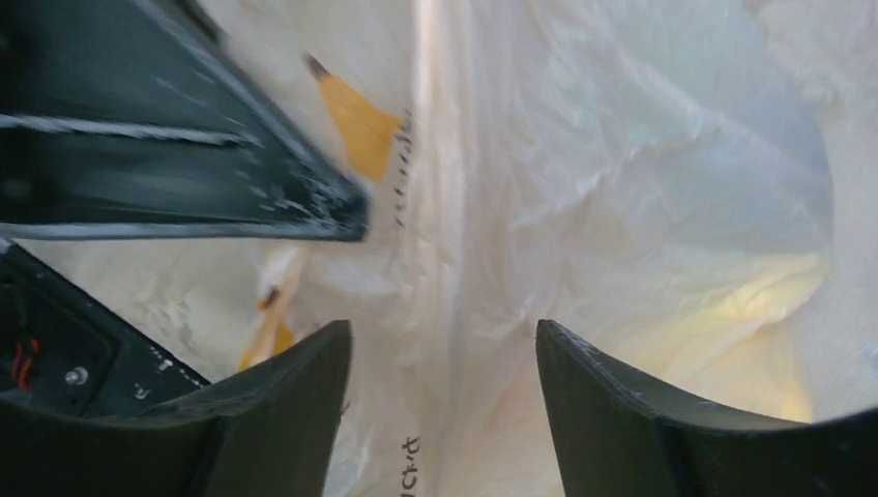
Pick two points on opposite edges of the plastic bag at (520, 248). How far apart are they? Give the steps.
True size ≈ 35.0 cm
Endpoints: (270, 248), (828, 248)
Apparent size = 828 − 270 = 558 px
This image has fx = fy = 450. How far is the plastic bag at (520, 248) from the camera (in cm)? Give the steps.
Distance = focal length × true size ÷ apparent size = 450 × 35.0 ÷ 558 = 28.2 cm
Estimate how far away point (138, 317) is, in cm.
34.2
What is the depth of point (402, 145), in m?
0.297
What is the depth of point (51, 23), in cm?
9.1
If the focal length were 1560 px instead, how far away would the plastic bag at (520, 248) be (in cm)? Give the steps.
Distance = focal length × true size ÷ apparent size = 1560 × 35.0 ÷ 558 = 97.8 cm
